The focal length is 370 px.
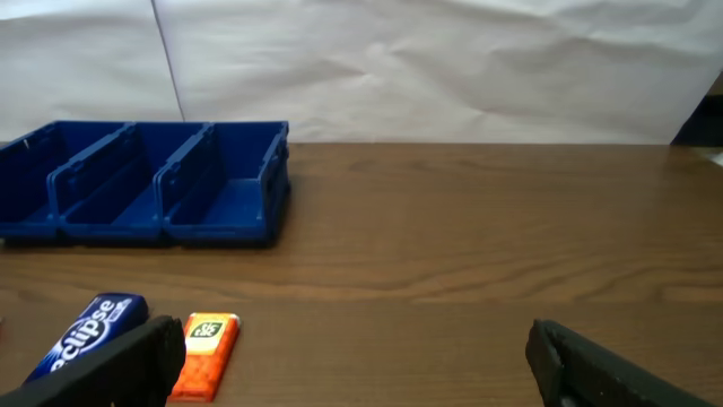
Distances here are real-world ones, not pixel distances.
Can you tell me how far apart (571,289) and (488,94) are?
0.336 metres

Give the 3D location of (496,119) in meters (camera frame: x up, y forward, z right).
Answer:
(0.138, 0.581, 0.216)

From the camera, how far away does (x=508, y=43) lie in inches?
20.42

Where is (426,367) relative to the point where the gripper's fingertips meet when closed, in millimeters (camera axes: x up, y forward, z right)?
(-84, 164, 47)

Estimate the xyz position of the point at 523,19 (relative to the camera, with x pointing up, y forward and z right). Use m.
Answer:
(0.256, 0.502, 0.224)

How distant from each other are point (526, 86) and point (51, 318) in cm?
62.6

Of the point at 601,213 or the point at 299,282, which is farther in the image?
the point at 601,213

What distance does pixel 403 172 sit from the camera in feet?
1.706

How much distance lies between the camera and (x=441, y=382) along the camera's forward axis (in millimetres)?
253

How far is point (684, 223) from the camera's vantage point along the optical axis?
418mm

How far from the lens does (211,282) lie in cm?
33.6

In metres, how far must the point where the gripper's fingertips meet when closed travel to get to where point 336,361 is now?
0.188

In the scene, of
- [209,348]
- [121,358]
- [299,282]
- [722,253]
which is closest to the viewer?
[121,358]

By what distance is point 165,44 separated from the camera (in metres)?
0.500

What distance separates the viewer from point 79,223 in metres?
0.366

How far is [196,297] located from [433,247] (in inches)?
9.02

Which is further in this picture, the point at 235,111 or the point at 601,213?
the point at 235,111

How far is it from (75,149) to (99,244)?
0.158 meters

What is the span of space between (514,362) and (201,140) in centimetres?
37.2

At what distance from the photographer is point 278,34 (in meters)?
0.495

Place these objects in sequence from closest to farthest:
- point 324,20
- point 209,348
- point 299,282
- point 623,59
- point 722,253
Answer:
point 209,348 < point 299,282 < point 722,253 < point 324,20 < point 623,59

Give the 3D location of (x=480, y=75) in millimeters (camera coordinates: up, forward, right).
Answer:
(194, 543, 178)

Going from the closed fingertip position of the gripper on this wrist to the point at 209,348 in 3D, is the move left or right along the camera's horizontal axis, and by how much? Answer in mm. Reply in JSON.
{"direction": "left", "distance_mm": 104}

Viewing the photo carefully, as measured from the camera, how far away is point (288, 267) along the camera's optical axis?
1.159 feet

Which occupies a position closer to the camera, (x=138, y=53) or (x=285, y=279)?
(x=285, y=279)

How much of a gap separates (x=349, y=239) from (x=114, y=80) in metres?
0.429

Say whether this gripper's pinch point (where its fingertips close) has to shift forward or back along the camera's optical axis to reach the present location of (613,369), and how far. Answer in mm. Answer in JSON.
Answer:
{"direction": "back", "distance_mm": 29}
